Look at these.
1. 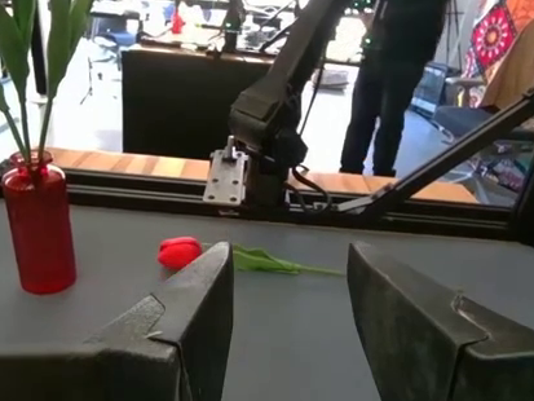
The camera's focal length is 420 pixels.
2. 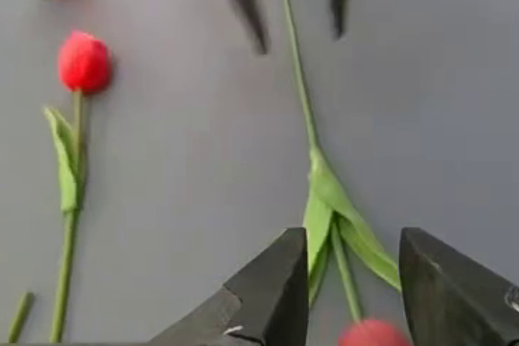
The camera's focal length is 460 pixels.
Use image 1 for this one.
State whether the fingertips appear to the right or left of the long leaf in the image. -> right
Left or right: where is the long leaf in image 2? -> left
